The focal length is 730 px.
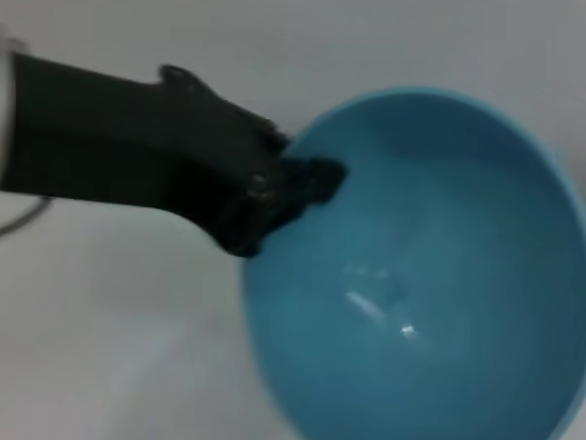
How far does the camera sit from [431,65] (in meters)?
0.454

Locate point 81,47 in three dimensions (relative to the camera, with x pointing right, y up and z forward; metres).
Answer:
(-0.159, 0.130, 0.563)

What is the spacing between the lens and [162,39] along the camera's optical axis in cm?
52.5

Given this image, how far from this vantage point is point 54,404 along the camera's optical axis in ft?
1.480

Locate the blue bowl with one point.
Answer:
[444,312]

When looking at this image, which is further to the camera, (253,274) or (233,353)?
(233,353)

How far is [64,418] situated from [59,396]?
17 millimetres

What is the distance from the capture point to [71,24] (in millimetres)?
546

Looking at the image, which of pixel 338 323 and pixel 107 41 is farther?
pixel 107 41

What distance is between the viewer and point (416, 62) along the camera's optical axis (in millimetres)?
456

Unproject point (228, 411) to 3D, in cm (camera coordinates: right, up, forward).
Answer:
(-3.7, -10.9, 42.1)

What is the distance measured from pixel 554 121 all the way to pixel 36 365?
36.0 cm

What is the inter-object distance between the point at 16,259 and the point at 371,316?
30.3cm

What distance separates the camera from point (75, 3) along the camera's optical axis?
527 mm

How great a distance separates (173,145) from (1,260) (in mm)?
322

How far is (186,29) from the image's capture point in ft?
1.671

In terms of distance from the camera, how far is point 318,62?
0.489m
